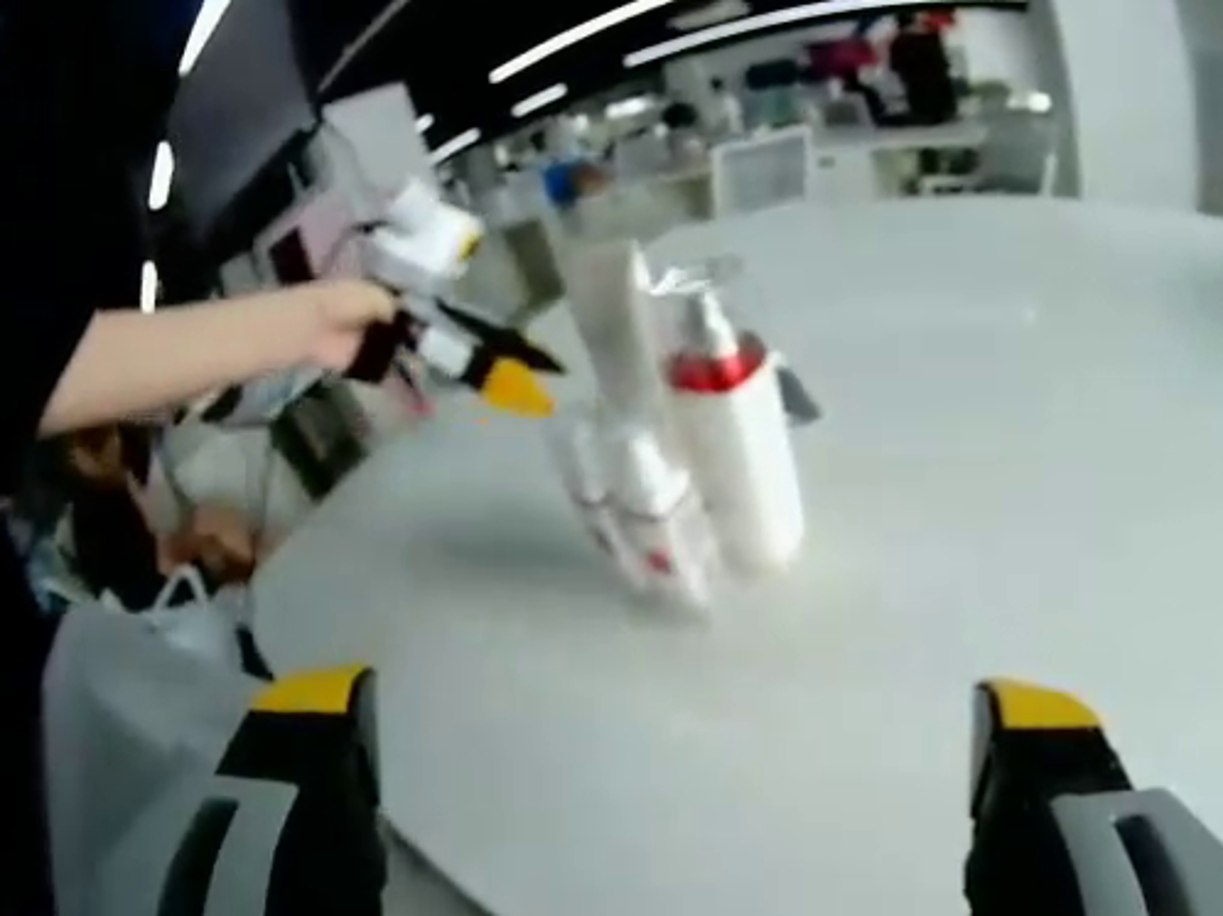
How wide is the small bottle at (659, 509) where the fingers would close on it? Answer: 3.9 cm
